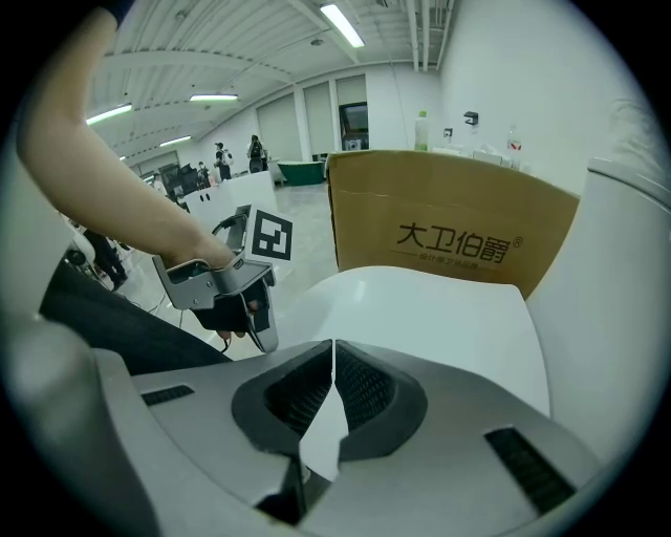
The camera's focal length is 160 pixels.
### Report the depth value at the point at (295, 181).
3541 mm

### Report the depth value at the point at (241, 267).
142 mm

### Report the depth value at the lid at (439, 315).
228 mm

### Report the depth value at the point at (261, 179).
1957 mm

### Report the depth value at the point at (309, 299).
288 mm

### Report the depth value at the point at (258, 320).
171 mm

